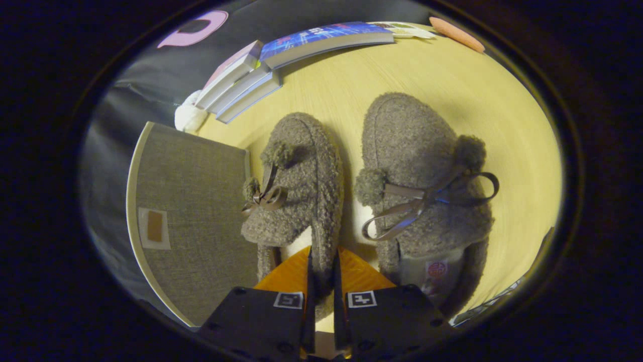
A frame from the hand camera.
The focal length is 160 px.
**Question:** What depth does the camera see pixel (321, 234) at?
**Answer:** Approximately 11.8 centimetres.

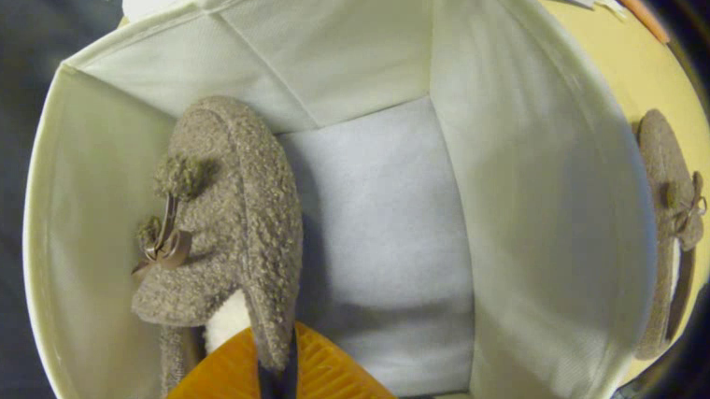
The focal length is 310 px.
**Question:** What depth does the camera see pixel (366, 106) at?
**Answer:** Approximately 20.4 centimetres.

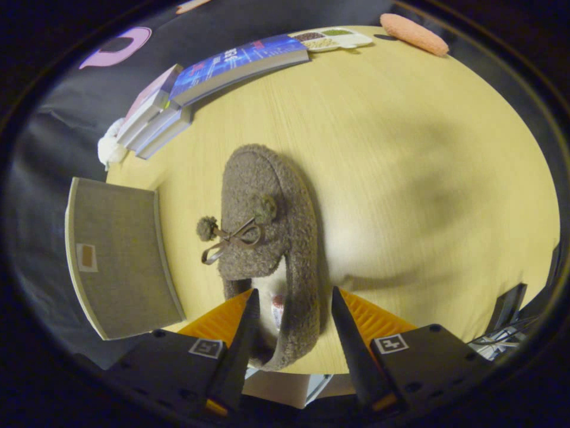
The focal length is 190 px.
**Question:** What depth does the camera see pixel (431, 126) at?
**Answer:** Approximately 16.1 centimetres.

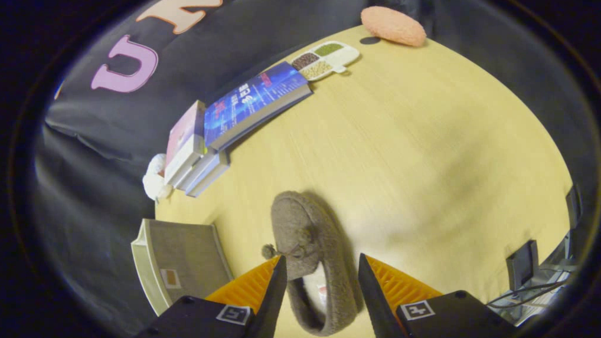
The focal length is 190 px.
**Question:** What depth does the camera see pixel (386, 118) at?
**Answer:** Approximately 28.4 centimetres.

